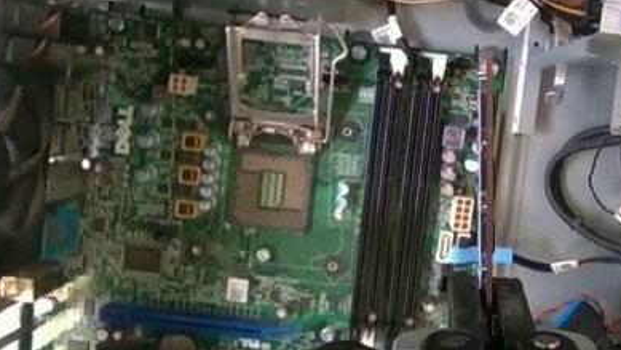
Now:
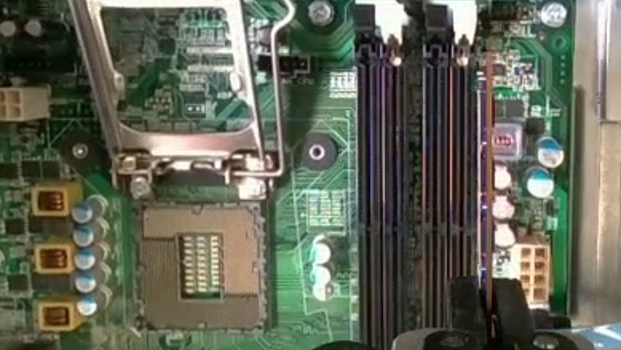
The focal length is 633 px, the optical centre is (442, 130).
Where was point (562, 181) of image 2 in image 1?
[485, 164]
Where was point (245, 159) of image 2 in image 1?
[306, 130]
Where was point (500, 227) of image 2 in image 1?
[446, 185]
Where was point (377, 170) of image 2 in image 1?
[381, 145]
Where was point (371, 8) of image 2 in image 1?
[388, 54]
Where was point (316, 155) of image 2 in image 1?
[346, 134]
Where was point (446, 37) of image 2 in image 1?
[428, 75]
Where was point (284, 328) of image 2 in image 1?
[315, 233]
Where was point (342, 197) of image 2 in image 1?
[358, 159]
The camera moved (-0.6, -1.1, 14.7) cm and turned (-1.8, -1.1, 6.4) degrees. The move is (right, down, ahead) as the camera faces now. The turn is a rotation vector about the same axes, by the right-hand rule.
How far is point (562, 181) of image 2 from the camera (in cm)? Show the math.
In image 1: (485, 164)
Lens distortion: small
Without the rotation = (485, 164) rotated by (1.8, 1.1, -6.4) degrees = (500, 138)
Disparity in x = 500 - 562 = -62 px
Pixels from centre = 500 - 442 = 58 px
Depth = (focal length * move right - pixels from centre * move ahead) / disparity = (633 * (-0.6) - 58 * 14.7) / (-62) = (-379.8 - 852.6) / (-62) = -1232.4 / (-62) = 19.9 cm
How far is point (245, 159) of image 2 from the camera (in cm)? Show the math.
In image 1: (306, 130)
Lens distortion: small
Without the rotation = (306, 130) rotated by (1.8, 1.1, -6.4) degrees = (318, 125)
Disparity in x = 318 - 245 = 73 px
Pixels from centre = 318 - 442 = -124 px
Depth = (focal length * move right - pixels from centre * move ahead) / disparity = (633 * (-0.6) - (-124) * 14.7) / 73 = (-379.8 - (-1822.8)) / 73 = 1443 / 73 = 19.8 cm
